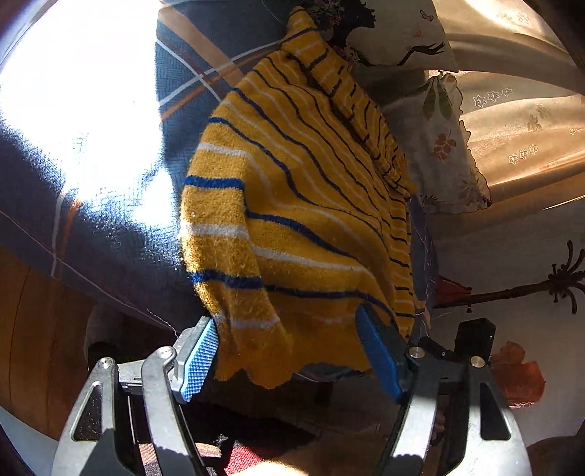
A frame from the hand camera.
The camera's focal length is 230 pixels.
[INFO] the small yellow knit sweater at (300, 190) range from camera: 161 millimeters
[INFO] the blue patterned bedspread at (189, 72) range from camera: 106 millimeters
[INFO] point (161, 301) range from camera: 86 millimeters
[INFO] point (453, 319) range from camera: 852 millimeters
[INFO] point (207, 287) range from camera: 88 millimeters
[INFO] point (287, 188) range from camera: 145 millimeters
